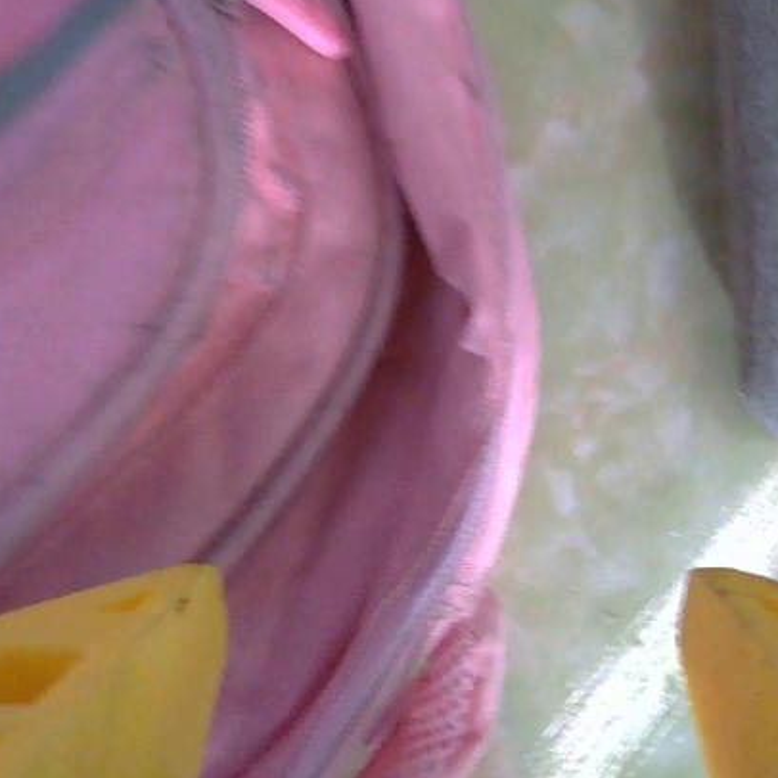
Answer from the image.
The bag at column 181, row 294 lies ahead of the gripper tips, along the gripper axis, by 34 millimetres.
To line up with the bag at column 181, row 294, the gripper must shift left.
